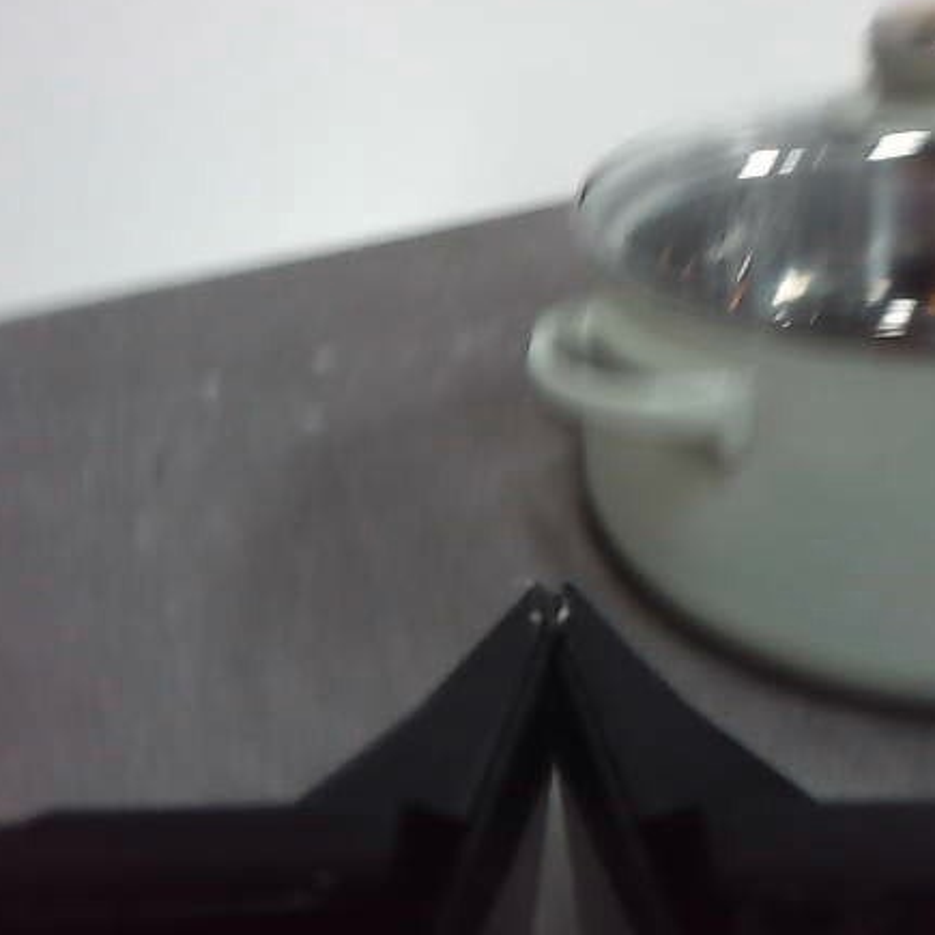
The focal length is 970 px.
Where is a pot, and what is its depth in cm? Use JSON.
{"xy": [890, 385], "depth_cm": 23.6}
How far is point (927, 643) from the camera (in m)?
0.27
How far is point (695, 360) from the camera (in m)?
0.27
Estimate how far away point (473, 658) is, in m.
0.11
